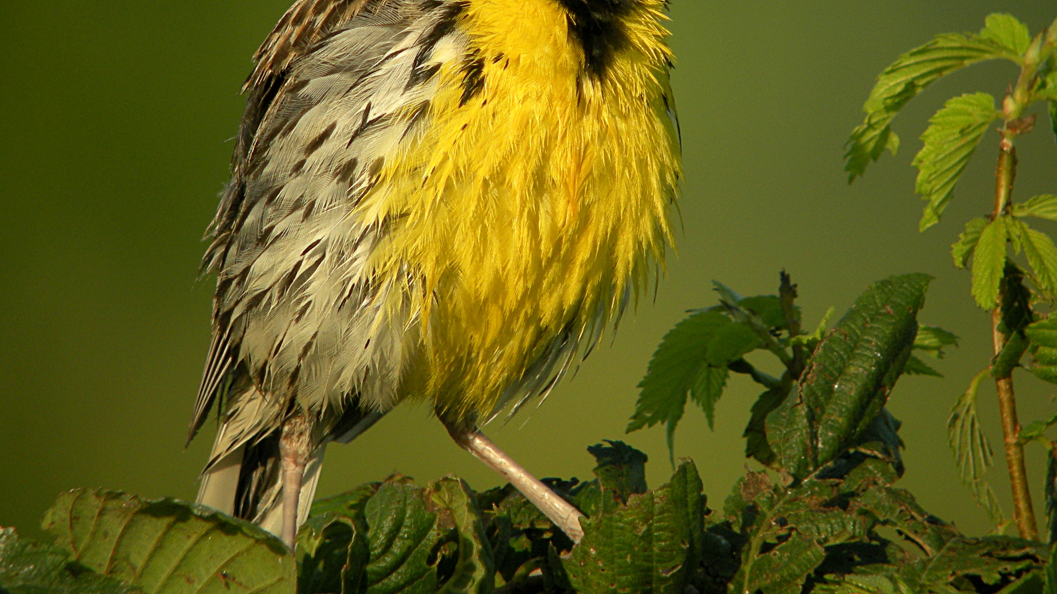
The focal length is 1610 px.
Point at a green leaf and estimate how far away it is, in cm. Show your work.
Pixel: (848, 375)
Endpoints: (786, 469), (918, 273)
Span in pixels = √((918 - 786)² + (469 - 273)²) = 236 px
True span ≈ 4.2 cm
Depth = focal length × true span / span in pixels = 1610 × 4.2 / 236 = 28.7 cm
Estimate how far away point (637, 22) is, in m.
0.414
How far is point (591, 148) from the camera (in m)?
0.387
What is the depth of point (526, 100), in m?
0.380
